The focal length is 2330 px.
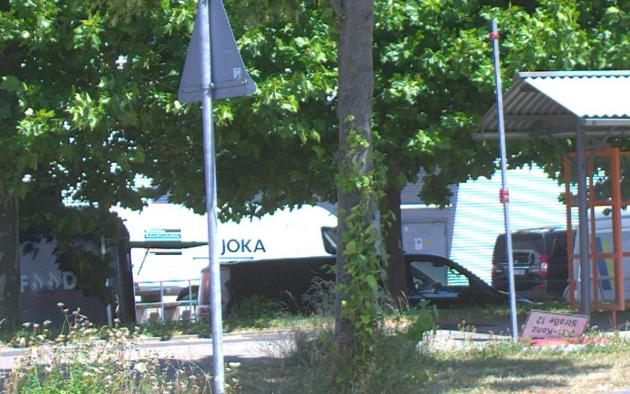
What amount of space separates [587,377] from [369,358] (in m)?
2.14

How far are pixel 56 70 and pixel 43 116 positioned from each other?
64 cm

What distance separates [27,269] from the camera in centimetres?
2818

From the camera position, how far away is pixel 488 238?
58.5 meters

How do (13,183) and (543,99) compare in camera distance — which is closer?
(543,99)

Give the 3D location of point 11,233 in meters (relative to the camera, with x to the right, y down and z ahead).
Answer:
(-4.02, 0.48, 30.77)

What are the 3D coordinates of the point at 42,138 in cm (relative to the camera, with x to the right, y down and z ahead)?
(-287, -61, 2460)

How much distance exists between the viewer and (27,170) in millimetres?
26023

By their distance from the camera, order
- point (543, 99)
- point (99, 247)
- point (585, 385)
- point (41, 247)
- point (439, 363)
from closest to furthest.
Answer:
point (585, 385) → point (439, 363) → point (543, 99) → point (41, 247) → point (99, 247)

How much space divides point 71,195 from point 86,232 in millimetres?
768

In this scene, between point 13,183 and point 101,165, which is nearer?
point 101,165

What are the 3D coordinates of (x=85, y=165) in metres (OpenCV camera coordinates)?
(-2.88, -0.39, 29.26)

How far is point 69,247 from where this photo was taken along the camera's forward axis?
31.0 m

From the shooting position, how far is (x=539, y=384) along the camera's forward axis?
57.4ft

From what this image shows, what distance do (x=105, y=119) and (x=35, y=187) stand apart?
2041 millimetres

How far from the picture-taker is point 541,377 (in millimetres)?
18695

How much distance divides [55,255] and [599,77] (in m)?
8.93

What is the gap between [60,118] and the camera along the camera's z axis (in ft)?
79.8

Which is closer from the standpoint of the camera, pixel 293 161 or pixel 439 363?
pixel 439 363

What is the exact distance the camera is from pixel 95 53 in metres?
26.8

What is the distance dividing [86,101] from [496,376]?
25.1 ft

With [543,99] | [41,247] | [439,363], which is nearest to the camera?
[439,363]

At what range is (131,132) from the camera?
26655 millimetres
